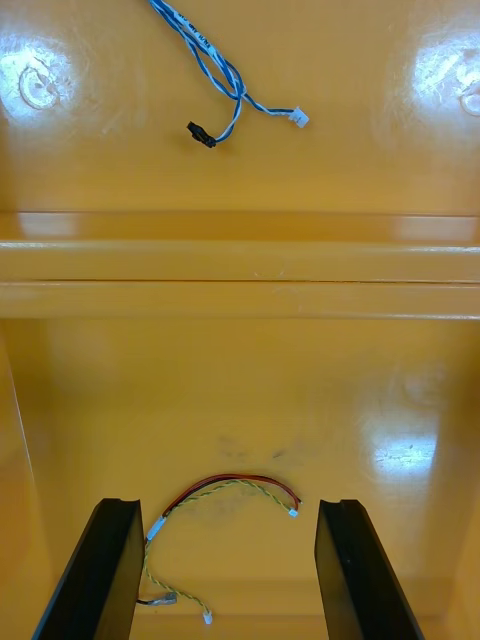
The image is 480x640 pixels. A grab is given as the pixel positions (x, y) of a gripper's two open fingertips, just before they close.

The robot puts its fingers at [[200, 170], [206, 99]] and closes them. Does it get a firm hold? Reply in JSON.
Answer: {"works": true}

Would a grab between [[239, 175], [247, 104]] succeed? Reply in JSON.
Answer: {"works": false, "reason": "misses"}

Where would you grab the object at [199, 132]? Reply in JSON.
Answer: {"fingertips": [[186, 161], [219, 111]]}

